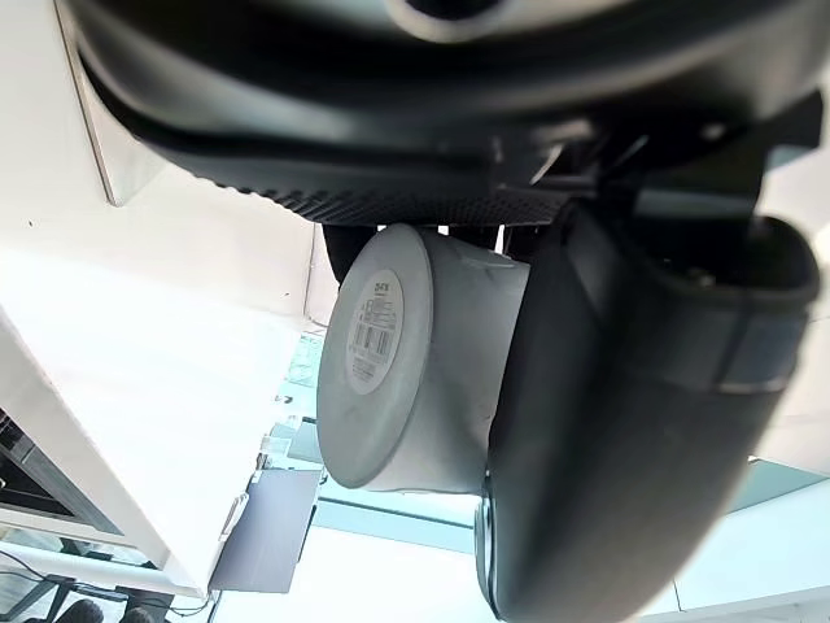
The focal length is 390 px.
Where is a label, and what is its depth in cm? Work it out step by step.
Position in the image: (376, 325)
Edge pixels: (362, 393), (387, 269)
Span in the image = √((387 − 362)² + (393 − 269)²) = 126 px
Real span ≈ 3.2 cm
Depth = focal length × real span ÷ span in the image = 390 × 3.2 ÷ 126 = 9.9 cm
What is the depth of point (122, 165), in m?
0.17
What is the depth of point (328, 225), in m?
0.12
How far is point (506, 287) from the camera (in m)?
0.09
